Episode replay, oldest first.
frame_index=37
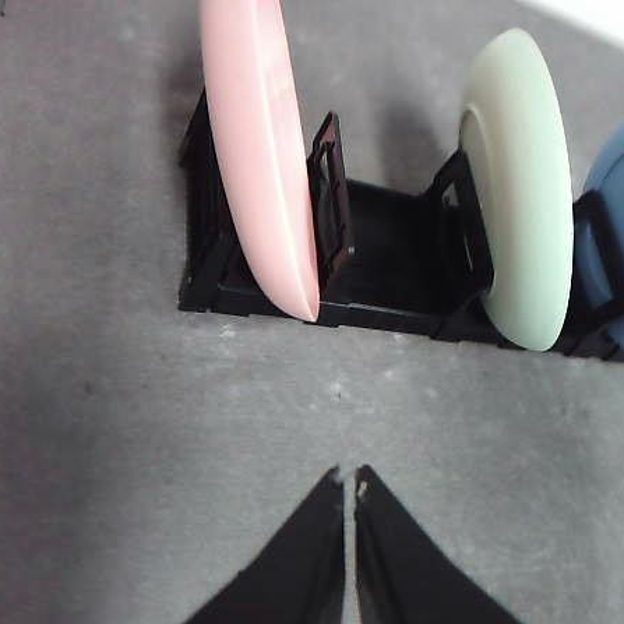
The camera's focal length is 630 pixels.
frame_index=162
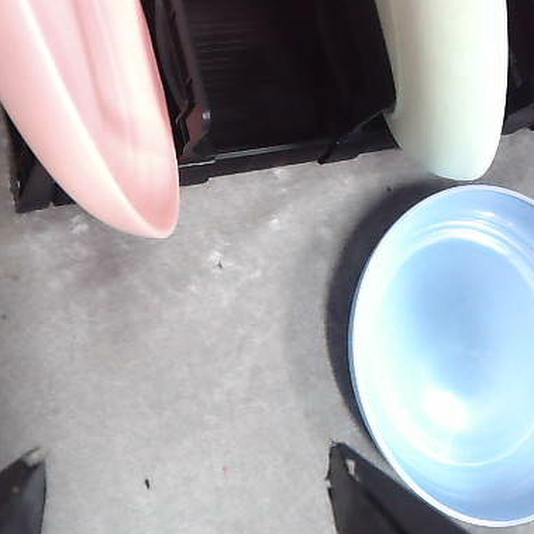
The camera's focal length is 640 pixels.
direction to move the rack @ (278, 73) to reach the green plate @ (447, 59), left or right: right
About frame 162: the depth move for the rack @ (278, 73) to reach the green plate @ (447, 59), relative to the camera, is closer
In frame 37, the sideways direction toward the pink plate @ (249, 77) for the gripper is left.
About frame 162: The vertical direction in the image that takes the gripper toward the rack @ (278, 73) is up.
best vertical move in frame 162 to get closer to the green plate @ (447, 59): up
